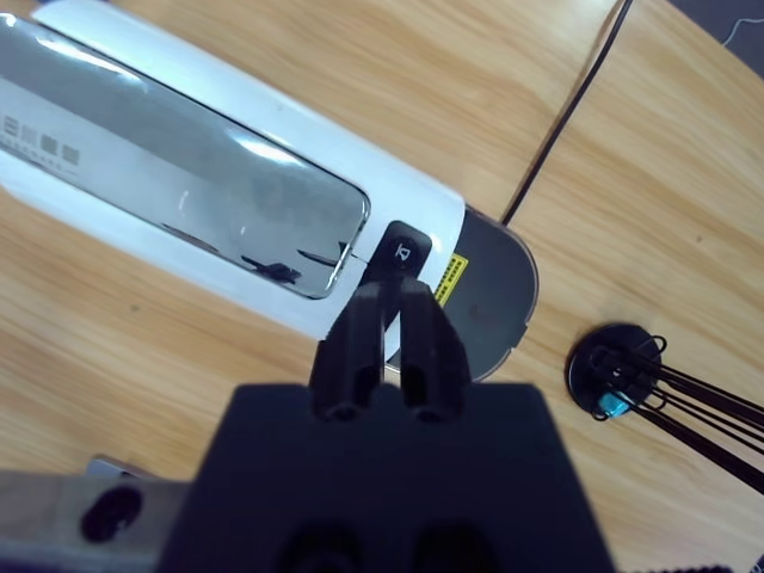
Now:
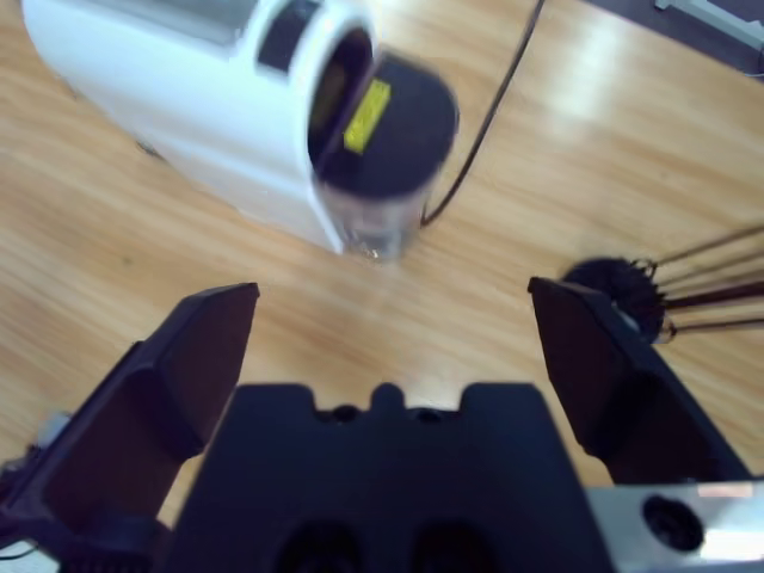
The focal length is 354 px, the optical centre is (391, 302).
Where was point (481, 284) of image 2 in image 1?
hidden
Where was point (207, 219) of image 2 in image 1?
hidden
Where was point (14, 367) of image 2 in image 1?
[30, 410]
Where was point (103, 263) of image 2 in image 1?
[105, 308]
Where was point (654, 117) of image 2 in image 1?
[707, 170]
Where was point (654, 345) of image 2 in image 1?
[643, 400]
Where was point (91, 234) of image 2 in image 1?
[84, 274]
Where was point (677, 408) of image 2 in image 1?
on the gripper
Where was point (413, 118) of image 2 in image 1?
[488, 294]
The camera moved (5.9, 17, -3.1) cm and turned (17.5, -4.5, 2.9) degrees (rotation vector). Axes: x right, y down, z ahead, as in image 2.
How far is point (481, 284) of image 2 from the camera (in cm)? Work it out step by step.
Same point in image 1: hidden, so can't triangulate
Depth by eye ≈ 37.9 cm
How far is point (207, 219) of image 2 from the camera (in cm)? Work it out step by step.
Same point in image 1: hidden, so can't triangulate
Depth by eye ≈ 38.9 cm
